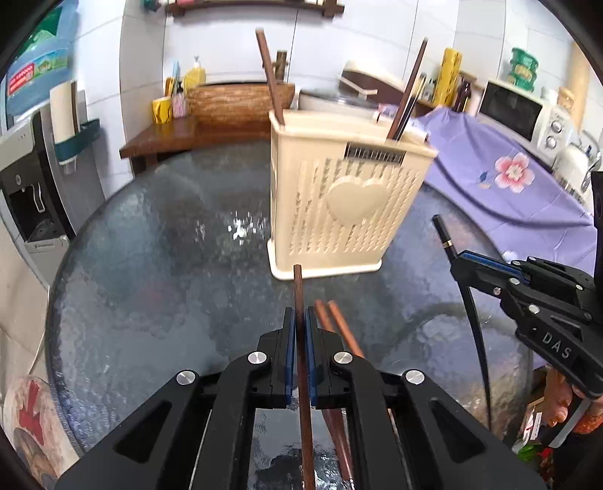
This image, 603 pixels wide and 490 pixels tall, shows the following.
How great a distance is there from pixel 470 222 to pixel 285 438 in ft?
1.719

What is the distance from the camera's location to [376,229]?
223 millimetres

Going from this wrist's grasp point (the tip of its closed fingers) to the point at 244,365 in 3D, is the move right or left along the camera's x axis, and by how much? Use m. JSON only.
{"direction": "left", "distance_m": 0.020}

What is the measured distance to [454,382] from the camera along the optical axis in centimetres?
17.4

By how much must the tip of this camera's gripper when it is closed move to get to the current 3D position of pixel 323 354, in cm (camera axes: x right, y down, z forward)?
(0.9, 0.5, -4.6)

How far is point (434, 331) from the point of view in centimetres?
22.0

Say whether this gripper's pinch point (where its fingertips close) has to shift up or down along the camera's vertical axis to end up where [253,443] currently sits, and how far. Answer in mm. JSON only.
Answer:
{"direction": "down", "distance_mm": 111}

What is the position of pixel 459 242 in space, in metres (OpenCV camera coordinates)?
(0.291, -0.021, 0.352)

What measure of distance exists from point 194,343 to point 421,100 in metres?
1.383

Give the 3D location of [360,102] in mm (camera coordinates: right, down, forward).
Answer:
(199, -506, 637)

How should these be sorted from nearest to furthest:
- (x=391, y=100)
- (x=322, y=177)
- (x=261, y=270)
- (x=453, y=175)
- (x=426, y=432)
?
(x=426, y=432), (x=322, y=177), (x=261, y=270), (x=453, y=175), (x=391, y=100)

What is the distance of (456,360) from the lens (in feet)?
0.634

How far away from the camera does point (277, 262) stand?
23.7 centimetres

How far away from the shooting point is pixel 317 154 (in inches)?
5.96

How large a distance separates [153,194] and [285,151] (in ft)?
1.049

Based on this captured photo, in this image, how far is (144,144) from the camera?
1.758ft

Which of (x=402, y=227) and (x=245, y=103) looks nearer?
(x=402, y=227)

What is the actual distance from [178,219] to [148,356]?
0.201 m

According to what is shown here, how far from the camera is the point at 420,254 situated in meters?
0.311

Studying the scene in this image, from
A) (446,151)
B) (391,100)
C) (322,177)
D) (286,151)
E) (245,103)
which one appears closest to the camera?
(286,151)

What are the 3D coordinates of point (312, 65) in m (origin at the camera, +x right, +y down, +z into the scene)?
(0.052, -0.873, 0.809)

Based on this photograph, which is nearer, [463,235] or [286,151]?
[286,151]

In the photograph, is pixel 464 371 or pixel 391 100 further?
pixel 391 100

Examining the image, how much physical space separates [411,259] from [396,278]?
0.049m

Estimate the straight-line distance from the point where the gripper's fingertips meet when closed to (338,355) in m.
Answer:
0.052

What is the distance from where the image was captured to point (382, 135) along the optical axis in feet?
0.707

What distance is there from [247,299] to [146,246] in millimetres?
162
